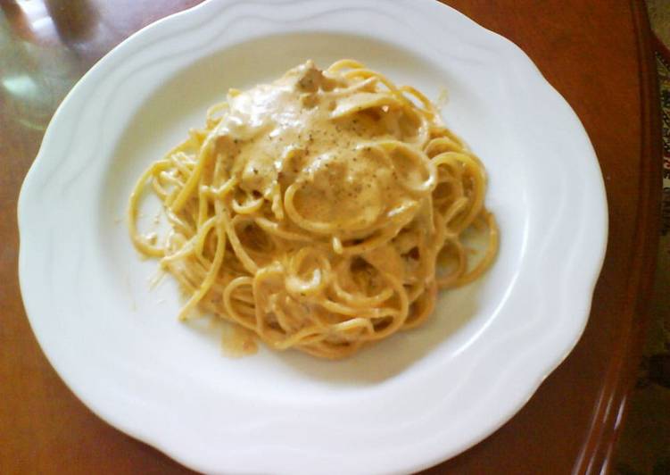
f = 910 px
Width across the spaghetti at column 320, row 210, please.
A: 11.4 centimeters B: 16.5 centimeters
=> B
